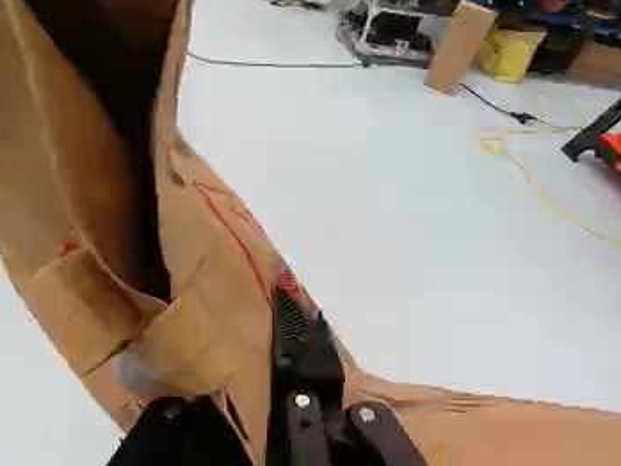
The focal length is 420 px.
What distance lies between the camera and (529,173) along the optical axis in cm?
224.2

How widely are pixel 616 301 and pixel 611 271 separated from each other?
0.573 ft

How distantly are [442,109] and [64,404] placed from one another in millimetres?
2376

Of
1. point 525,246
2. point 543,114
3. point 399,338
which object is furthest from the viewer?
point 543,114

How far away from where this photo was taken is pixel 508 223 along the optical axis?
6.182 ft

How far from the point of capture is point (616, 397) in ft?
4.457

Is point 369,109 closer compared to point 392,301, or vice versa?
point 392,301

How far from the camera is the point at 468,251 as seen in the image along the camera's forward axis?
1688mm

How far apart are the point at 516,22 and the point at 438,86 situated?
31.31 inches

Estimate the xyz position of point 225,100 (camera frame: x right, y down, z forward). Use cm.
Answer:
(-43.4, -66.7, 210.3)

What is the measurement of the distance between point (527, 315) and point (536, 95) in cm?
210.1

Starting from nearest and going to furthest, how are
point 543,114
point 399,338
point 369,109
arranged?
point 399,338
point 369,109
point 543,114

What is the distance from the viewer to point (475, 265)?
64.47 inches

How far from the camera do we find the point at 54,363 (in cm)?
99.6

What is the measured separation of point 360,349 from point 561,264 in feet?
3.272

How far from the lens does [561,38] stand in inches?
127.64

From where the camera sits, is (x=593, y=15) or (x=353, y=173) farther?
(x=593, y=15)

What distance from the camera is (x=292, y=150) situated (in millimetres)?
1917

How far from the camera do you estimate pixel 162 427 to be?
115 mm

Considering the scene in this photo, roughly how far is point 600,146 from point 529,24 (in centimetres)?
117.2

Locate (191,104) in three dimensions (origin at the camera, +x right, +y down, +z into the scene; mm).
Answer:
(-580, -624, 2006)

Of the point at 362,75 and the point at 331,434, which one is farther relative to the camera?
the point at 362,75

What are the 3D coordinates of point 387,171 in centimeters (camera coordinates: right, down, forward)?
(33.5, -27.7, 195.8)
